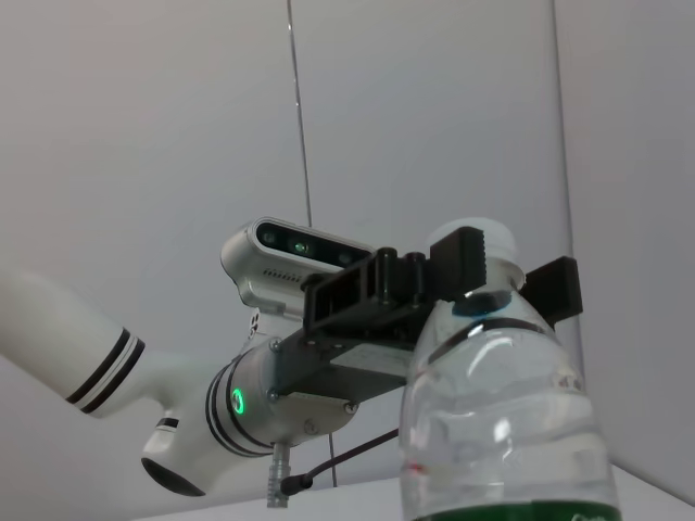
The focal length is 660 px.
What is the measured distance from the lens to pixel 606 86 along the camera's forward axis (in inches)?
29.76

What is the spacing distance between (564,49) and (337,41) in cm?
28.9

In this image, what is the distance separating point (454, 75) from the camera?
0.832m

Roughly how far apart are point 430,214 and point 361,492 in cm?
35.2

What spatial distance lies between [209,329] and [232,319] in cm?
3.0

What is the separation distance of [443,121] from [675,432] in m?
0.444

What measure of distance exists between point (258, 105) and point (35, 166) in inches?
10.28

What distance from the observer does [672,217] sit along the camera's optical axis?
667 millimetres

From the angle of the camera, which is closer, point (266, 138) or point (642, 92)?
point (642, 92)

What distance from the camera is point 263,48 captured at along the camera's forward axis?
31.04 inches

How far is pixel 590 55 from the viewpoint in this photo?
30.81 inches

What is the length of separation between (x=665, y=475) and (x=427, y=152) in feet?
1.511

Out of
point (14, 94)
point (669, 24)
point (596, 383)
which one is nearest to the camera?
point (669, 24)

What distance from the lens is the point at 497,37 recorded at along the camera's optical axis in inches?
33.11

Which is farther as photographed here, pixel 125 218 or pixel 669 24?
pixel 125 218

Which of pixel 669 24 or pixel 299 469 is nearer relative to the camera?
pixel 669 24

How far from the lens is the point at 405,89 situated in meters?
0.821

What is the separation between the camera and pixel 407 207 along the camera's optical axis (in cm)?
83.0

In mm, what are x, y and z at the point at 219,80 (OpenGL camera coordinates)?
(-159, 214, -782)

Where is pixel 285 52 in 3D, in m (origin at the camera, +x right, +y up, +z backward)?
(-0.084, 0.251, -0.792)

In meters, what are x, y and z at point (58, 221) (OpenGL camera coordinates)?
(-0.338, 0.045, -0.757)

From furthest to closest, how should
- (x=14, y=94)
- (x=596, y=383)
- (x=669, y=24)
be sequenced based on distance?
(x=596, y=383)
(x=14, y=94)
(x=669, y=24)

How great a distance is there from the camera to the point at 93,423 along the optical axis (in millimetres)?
774
